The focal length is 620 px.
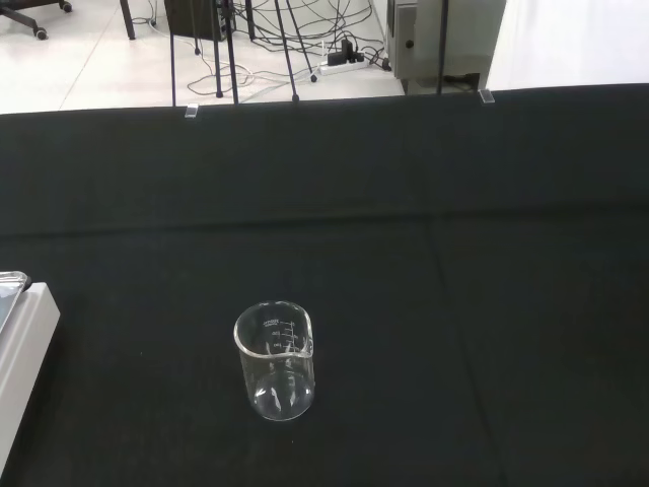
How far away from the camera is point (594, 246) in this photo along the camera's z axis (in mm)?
757

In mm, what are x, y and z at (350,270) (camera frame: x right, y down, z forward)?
(27, 31, 733)

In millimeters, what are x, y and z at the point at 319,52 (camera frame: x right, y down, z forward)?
(-37, -935, 3018)

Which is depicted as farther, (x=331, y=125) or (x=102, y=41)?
(x=102, y=41)

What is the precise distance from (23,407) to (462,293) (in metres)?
0.461

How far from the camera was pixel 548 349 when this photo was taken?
63.8cm

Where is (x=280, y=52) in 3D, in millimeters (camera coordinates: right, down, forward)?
(-231, -946, 3055)

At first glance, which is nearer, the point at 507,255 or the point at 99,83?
the point at 507,255

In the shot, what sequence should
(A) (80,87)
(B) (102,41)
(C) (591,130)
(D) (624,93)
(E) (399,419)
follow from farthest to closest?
(B) (102,41) > (A) (80,87) > (D) (624,93) > (C) (591,130) > (E) (399,419)

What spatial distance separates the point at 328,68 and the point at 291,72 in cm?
18.8

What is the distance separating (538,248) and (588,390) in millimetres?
207

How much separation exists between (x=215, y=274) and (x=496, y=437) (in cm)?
36.0

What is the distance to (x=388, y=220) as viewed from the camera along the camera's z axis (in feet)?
2.634

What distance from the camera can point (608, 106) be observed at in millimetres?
1019

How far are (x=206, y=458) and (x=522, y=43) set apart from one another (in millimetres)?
1328

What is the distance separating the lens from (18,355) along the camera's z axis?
0.589 metres

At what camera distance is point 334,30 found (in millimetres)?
3182

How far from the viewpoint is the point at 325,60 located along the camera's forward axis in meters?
2.950

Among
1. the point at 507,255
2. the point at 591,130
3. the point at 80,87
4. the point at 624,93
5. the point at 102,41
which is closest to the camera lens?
the point at 507,255

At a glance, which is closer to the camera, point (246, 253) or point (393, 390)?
point (393, 390)

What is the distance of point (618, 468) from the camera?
53.8cm

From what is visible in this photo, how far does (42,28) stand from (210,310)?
307.3 cm

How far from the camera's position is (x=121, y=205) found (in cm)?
83.9
